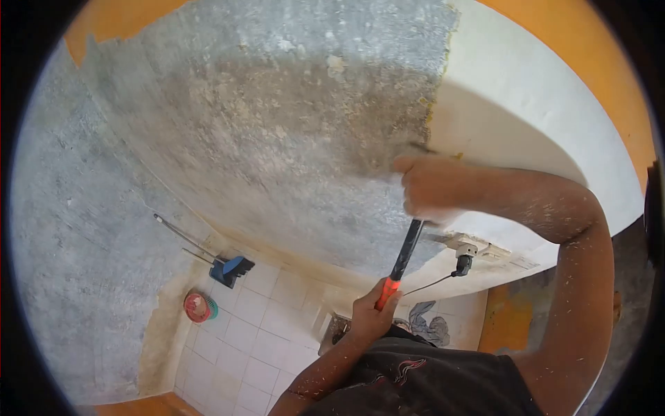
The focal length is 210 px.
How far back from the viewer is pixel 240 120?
0.326 m

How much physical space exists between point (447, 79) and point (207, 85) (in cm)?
34.9

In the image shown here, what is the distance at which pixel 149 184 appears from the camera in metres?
0.883

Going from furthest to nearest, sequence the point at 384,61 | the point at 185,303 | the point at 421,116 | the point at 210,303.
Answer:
the point at 210,303 → the point at 185,303 → the point at 421,116 → the point at 384,61

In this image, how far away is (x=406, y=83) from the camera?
0.186m

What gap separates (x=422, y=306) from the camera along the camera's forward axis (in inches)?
68.63

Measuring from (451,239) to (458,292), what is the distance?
0.506 meters

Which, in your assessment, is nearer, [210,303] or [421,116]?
[421,116]

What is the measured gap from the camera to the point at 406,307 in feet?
5.744

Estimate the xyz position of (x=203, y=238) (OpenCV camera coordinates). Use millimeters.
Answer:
(-1147, 200, 1579)

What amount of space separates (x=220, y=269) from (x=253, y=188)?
154.4 cm

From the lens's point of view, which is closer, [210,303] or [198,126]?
[198,126]

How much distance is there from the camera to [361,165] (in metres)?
0.341

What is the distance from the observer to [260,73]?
228mm

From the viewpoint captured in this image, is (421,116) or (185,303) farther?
(185,303)

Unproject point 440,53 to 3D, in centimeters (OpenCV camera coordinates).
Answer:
(9.8, -15.2, 14.0)

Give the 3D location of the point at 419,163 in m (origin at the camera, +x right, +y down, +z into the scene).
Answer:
(0.101, -0.063, 0.242)

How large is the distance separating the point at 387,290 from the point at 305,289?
158.0 cm

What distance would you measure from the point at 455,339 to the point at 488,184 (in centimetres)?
217.5

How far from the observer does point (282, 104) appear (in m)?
0.273

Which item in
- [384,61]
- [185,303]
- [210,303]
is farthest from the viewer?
[210,303]

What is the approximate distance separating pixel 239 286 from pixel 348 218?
1642 mm

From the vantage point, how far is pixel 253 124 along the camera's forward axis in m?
0.330
